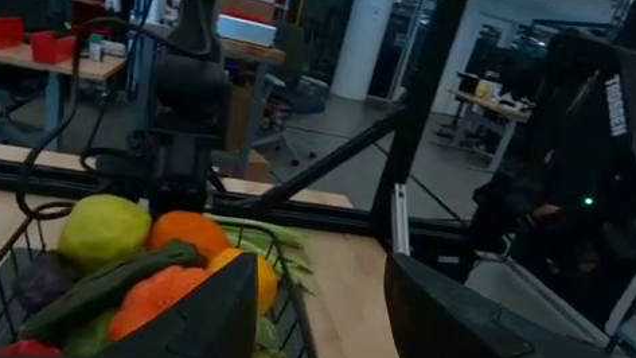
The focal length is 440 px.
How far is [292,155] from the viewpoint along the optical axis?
12.321ft

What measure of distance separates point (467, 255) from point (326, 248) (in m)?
0.314

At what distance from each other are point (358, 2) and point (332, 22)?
381 mm

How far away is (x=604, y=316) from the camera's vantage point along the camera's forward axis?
235.9 centimetres

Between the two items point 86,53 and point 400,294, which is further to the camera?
point 86,53

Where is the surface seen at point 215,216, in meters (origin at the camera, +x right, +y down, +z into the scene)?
(-0.165, 0.060, 0.690)

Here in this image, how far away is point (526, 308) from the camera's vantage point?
2488mm

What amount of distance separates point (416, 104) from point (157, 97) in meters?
0.426

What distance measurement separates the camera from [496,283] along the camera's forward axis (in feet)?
8.784

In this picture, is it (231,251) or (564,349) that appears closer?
(564,349)

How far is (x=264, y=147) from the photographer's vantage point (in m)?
3.811

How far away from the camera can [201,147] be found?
43.6cm

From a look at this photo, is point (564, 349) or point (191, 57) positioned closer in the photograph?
point (564, 349)

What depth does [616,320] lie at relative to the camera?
2303mm

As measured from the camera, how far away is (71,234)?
0.333 m

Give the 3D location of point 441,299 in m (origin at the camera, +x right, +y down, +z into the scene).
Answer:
(0.022, 0.022, 0.079)

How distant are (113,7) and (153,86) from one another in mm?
2151

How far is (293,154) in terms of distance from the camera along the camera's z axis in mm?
3763

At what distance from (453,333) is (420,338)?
0.014m

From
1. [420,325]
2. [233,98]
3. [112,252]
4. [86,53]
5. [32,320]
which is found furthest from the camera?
[233,98]

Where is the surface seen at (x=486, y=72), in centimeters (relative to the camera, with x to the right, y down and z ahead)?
(202.7, -129.1, 547.6)

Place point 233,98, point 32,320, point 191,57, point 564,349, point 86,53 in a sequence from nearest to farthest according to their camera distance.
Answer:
1. point 564,349
2. point 32,320
3. point 191,57
4. point 86,53
5. point 233,98

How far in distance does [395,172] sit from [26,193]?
586 millimetres
